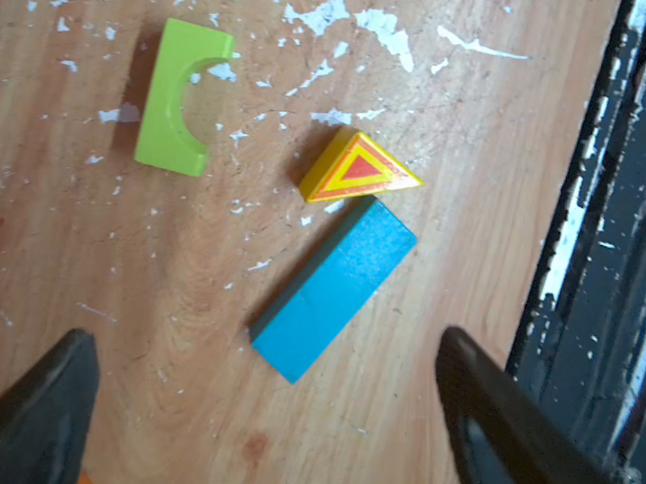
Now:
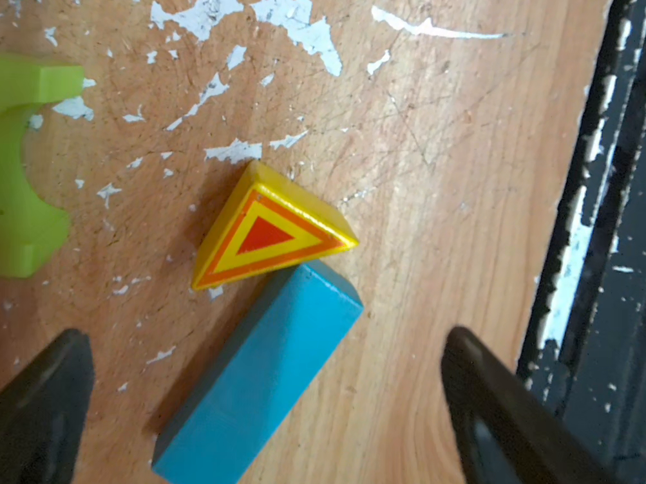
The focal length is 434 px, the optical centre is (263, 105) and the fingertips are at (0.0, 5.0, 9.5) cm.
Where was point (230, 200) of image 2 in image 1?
[330, 148]
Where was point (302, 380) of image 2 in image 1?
[362, 296]
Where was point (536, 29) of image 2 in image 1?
[552, 56]
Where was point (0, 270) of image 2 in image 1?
[180, 170]
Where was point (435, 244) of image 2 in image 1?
[469, 205]
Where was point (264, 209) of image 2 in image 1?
[362, 150]
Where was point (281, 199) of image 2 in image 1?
[373, 146]
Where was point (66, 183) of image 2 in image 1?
[209, 125]
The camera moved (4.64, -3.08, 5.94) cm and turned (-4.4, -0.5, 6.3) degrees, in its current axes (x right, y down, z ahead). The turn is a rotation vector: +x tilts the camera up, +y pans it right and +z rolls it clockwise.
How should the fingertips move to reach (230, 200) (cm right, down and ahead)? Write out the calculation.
Match in image 1: (330, 148)
Lens distortion: small
Corrected for the turn = (330, 148) rotated by (4.4, 0.5, -6.3) degrees = (336, 107)
Parallax in x = 336 − 230 = 106 px
Pixels from centre = 336 − 263 = 73 px
Depth = (focal length × move right − pixels from centre × move ahead) ÷ parallax = (434 × 4.64 − 73 × 5.94) ÷ 106 = (2013.76 − 433.62) ÷ 106 = 1580.14 ÷ 106 = 14.9 cm
Right of the camera ≈ -1.1 cm
Down from the camera ≈ 3.1 cm
From the fingertips = (right, down, depth) − fingertips = (-1.1, 3.1, 14.9) − (0.0, 5.0, 9.5) = (-1.1, -1.9, 5.4) cm
Between the fingers? no
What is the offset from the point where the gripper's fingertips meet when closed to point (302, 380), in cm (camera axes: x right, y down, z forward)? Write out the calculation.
Match in image 1: (362, 296)
Lens distortion: small
Corrected for the turn = (362, 296) rotated by (4.4, 0.5, -6.3) degrees = (381, 246)
Parallax in y = 246 − 380 = -134 px
Pixels from centre = 246 − 105 = 141 px
Depth = (focal length × move down − pixels from centre × move ahead) ÷ parallax = (434 × (-3.08) − 141 × 5.94) ÷ (-134) = (-1336.72 − 837.54) ÷ (-134) = -2174.26 ÷ (-134) = 16.2 cm
Right of the camera ≈ 1.5 cm
Down from the camera ≈ 9.6 cm
From the fingertips = (right, down, depth) − fingertips = (1.5, 9.6, 16.2) − (0.0, 5.0, 9.5) = (1.5, 4.6, 6.7) cm
Between the fingers? no
